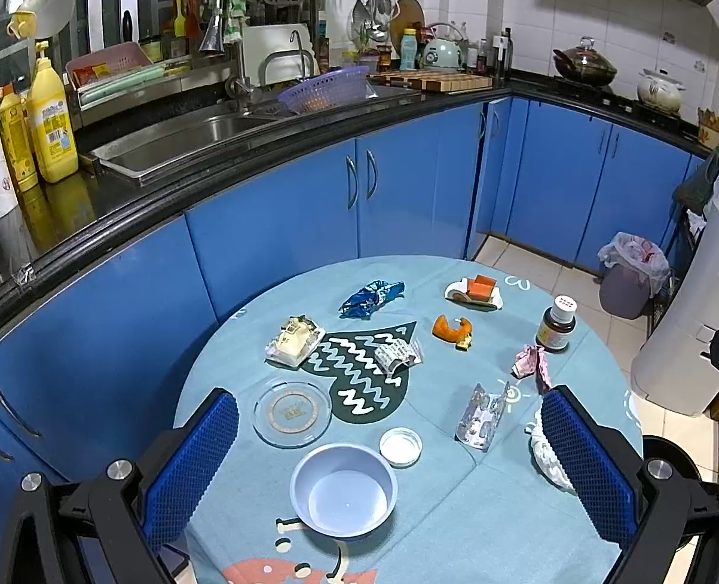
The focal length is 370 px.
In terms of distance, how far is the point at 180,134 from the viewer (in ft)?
2.608

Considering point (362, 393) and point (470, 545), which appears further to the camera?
point (362, 393)

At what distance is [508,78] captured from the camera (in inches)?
66.31

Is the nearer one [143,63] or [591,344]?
[591,344]

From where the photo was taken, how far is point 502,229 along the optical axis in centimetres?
173.6

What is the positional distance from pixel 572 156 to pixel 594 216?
289 millimetres

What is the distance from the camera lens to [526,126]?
1378 millimetres

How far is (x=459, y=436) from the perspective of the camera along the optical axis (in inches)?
13.58

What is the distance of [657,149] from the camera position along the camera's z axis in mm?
1037

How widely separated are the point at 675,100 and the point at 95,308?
202.6 centimetres

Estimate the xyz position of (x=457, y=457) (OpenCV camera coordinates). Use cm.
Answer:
(9.4, 16.4, 32.8)

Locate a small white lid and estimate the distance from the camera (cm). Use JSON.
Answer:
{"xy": [399, 446], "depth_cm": 34.3}

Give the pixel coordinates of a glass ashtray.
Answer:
[292,412]

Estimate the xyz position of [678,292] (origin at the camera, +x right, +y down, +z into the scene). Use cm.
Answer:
(103.6, 0.1, 86.9)

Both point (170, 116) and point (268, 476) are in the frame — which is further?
point (170, 116)

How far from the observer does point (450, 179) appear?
44.22 inches

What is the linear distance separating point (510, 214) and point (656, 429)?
119.1 centimetres

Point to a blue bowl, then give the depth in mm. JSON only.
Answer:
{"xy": [342, 488], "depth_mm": 299}

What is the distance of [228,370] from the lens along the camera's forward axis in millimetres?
429

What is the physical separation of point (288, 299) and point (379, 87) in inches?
29.22
